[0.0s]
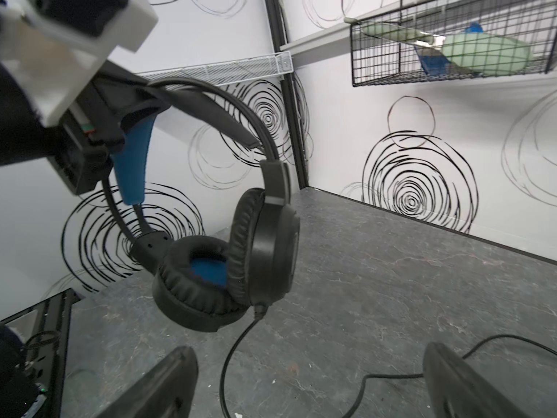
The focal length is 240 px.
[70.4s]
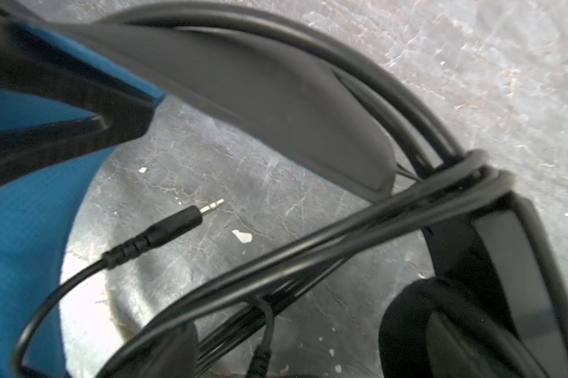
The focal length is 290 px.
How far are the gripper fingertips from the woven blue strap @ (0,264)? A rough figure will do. approx. 4 in
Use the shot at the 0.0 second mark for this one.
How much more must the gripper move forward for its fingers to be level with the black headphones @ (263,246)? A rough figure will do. approx. 4 in
